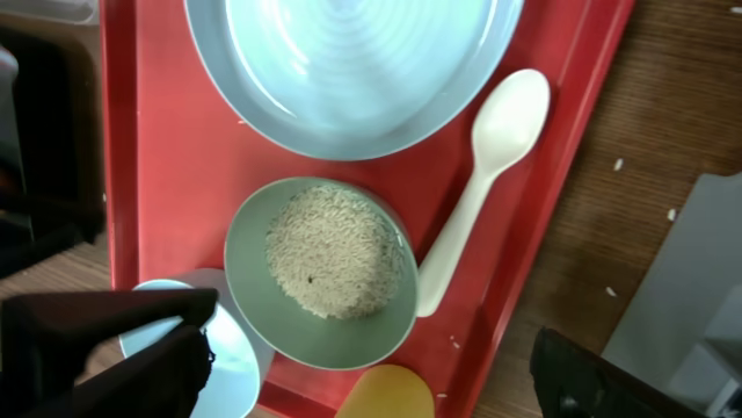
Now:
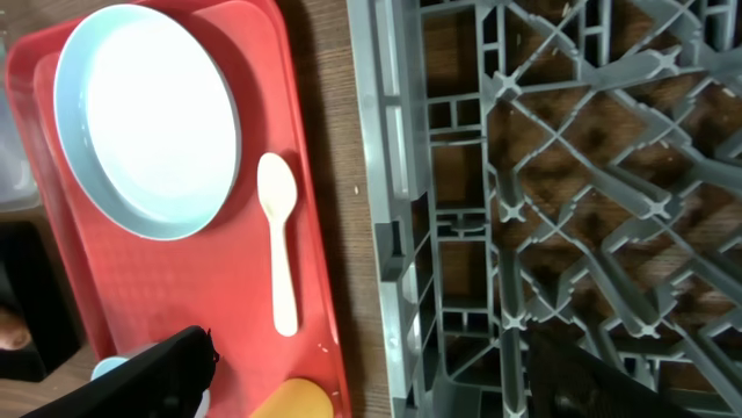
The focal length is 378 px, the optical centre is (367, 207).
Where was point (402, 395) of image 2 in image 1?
out of view
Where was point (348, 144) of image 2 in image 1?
[642, 103]
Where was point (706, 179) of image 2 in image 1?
out of view
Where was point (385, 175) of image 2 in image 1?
out of view
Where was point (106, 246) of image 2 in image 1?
[175, 120]
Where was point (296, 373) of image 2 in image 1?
[398, 359]
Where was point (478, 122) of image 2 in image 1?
out of view
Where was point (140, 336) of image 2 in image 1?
[184, 250]
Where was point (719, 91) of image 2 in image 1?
out of view
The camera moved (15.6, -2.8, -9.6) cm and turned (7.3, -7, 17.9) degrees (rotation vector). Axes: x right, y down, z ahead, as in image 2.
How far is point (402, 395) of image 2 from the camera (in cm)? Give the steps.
Match in image 1: out of view, so can't triangulate
Depth by eye: about 19.3 cm
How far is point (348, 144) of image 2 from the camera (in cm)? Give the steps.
Match in image 1: (642, 103)
Lens distortion: small
Corrected for the turn = (642, 103) rotated by (-7.3, 7, -17.9) degrees = (663, 55)
Shift in x = 663 - 348 = 315 px
Pixels from centre = 663 - 367 = 296 px
Depth = (focal length * move right - pixels from centre * move ahead) / shift = (378 * 15.6 - 296 * (-9.6)) / 315 = (5896.8 - (-2841.6)) / 315 = 8738.4 / 315 = 27.7 cm
